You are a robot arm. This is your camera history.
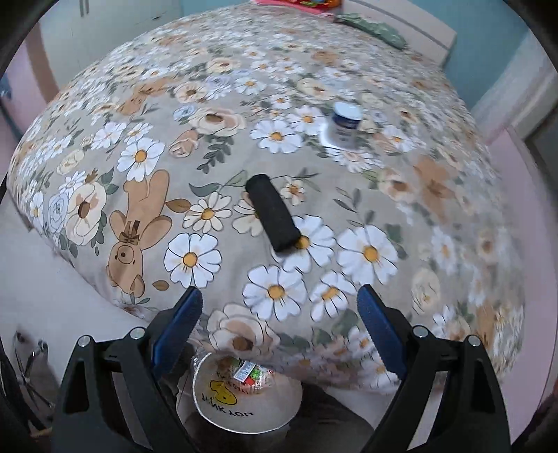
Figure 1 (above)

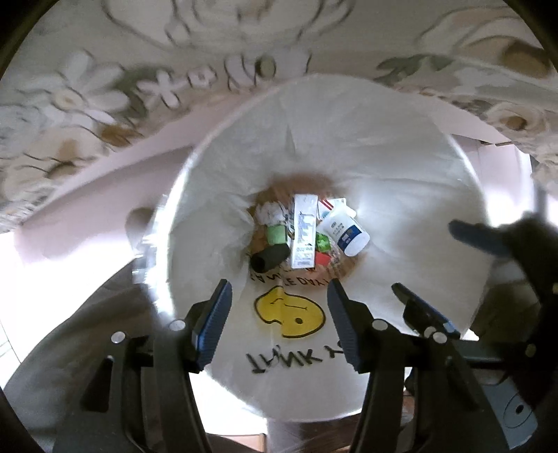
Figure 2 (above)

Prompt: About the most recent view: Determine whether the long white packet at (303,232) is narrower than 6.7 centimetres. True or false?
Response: True.

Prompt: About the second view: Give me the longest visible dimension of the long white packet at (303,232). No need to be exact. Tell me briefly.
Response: The real-world length of the long white packet at (303,232) comes to approximately 12 centimetres.

